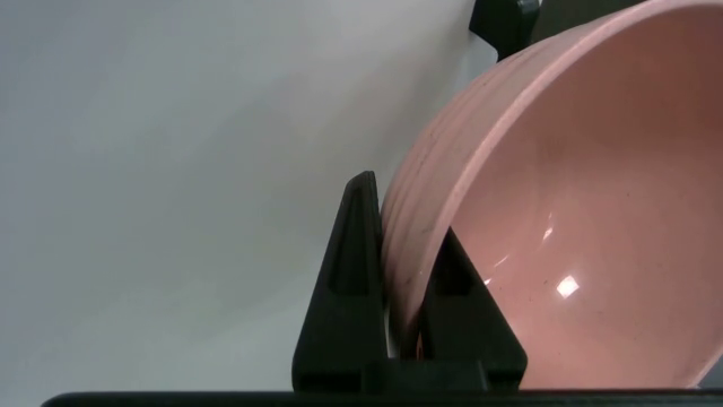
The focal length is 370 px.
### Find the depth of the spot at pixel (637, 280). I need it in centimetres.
16.5 cm

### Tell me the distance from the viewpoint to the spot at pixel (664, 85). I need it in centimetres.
12.1 cm

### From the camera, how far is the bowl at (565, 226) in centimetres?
17.0 cm

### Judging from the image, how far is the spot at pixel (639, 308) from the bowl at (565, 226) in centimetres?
4.8 cm

